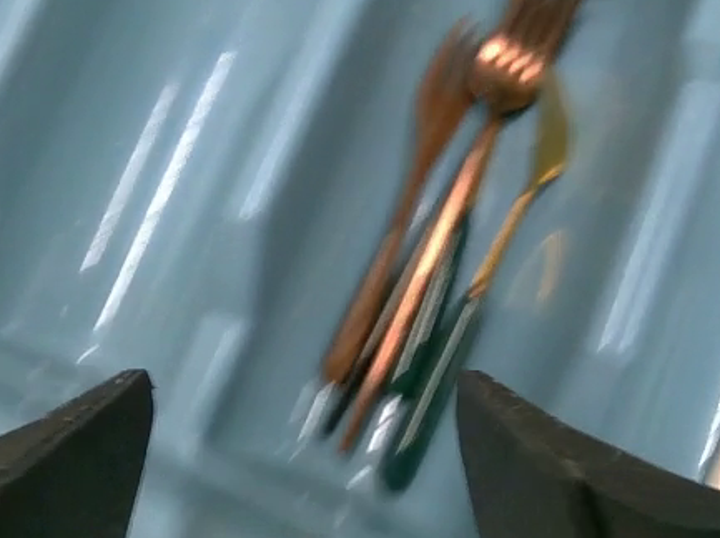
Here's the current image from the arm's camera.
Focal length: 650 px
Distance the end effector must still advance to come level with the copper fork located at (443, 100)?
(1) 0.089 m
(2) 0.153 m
2
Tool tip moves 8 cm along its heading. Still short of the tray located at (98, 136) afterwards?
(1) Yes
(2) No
1
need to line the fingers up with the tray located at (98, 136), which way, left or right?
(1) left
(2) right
1
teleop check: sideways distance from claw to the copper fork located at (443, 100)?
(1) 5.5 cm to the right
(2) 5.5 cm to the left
1
